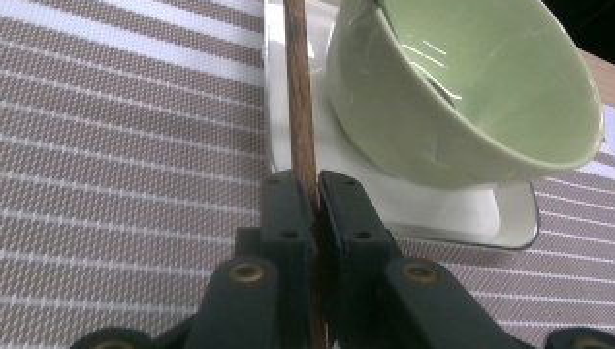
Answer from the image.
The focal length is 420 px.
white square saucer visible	Y.
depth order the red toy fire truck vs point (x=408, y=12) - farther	Not in this picture.
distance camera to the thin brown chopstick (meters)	0.11
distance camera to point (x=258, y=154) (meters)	0.18
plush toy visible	N.
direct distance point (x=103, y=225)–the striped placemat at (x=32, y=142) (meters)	0.04
